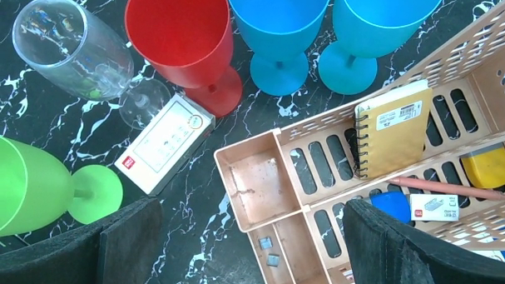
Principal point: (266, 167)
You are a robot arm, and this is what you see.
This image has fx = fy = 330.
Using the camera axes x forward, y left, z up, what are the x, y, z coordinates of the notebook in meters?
(0.335, -0.128, 0.050)
